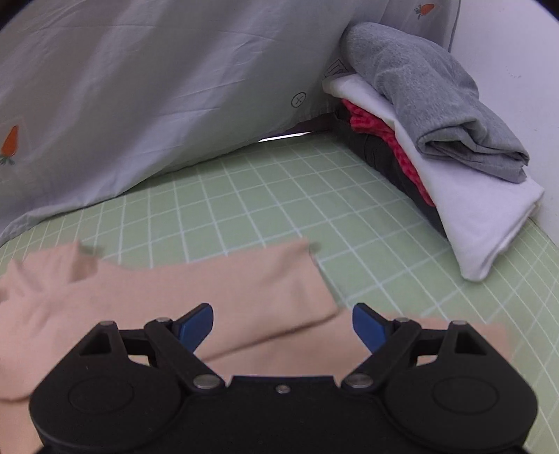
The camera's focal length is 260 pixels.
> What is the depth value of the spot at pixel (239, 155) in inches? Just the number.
15.0
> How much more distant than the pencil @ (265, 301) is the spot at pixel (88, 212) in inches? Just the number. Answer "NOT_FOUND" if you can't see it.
NOT_FOUND
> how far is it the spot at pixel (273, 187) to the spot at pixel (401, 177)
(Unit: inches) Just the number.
6.3
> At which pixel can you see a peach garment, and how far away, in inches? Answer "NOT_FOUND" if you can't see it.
(175, 297), 8.2 inches
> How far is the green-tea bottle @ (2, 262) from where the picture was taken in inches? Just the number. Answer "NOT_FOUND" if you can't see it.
NOT_FOUND
